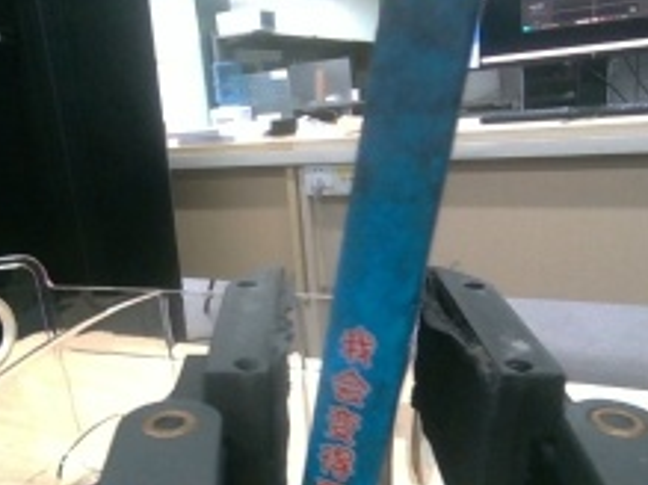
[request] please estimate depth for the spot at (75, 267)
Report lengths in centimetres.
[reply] ~152.3 centimetres
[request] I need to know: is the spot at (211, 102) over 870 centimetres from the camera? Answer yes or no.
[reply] no
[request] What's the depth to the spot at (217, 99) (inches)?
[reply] ~168.0 inches
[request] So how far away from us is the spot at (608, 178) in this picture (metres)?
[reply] ~1.397 metres
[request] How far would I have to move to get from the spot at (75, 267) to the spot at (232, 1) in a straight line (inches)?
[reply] ~128.0 inches
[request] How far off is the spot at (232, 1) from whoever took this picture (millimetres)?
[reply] ~4321 millimetres
